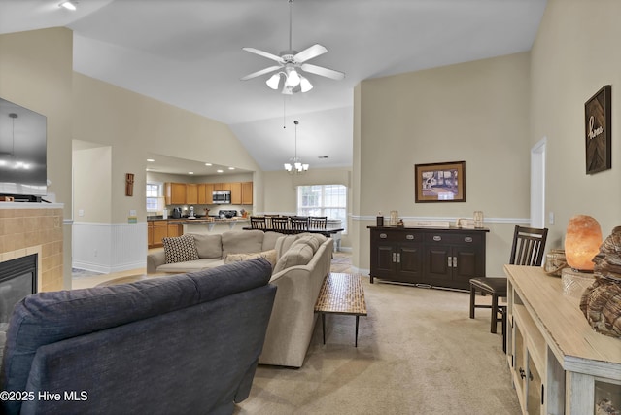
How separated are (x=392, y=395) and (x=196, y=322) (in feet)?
4.51

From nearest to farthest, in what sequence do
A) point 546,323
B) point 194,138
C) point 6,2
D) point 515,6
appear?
point 546,323, point 6,2, point 515,6, point 194,138

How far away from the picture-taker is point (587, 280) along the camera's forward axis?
4.72 ft

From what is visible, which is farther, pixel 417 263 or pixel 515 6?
pixel 417 263

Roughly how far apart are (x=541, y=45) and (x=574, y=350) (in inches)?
155

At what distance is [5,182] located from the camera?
8.60ft

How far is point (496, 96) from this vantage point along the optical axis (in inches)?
174

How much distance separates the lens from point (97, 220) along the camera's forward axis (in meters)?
5.47

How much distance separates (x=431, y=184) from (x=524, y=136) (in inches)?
53.5

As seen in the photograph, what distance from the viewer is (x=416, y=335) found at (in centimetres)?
280

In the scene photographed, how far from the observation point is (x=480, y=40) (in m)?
4.00

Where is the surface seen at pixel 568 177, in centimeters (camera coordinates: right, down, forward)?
(213, -25, 252)

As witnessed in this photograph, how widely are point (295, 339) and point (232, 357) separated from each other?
767 mm

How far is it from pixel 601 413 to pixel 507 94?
4.56 meters

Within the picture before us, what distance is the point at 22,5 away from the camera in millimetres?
2673

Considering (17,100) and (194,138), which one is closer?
(17,100)

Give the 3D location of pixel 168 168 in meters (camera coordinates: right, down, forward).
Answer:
(-3.87, -1.06, 8.29)

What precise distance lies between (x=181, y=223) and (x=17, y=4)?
646 cm

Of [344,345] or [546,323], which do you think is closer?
[546,323]

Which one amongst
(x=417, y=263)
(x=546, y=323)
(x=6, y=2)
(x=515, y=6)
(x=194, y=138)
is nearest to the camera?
(x=546, y=323)

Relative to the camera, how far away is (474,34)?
12.7 ft

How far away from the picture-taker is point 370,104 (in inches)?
202

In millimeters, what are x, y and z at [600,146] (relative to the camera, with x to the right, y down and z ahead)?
(1784, -377, 1878)
